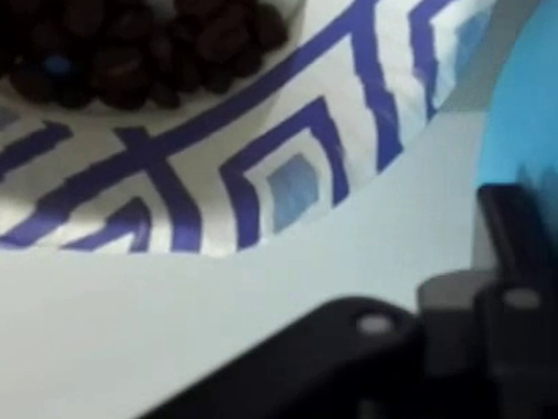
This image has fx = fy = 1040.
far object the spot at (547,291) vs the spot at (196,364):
spot at (196,364)
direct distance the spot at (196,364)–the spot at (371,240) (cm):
5.0
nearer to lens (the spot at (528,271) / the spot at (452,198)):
spot at (528,271)
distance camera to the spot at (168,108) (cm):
21.0
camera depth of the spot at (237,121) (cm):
20.8
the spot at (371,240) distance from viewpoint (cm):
24.6
